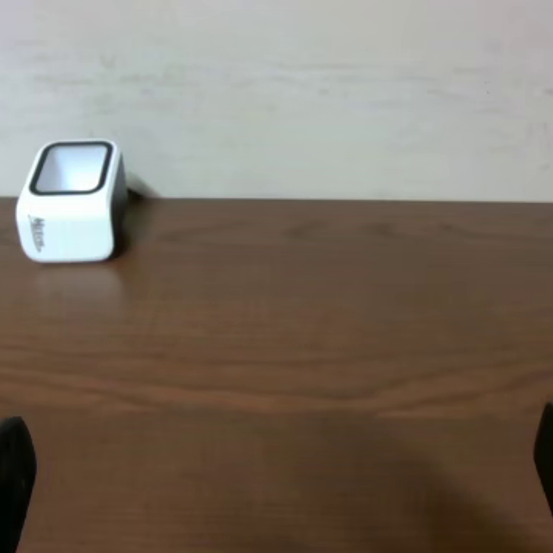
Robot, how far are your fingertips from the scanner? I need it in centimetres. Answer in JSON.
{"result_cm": 41.9}

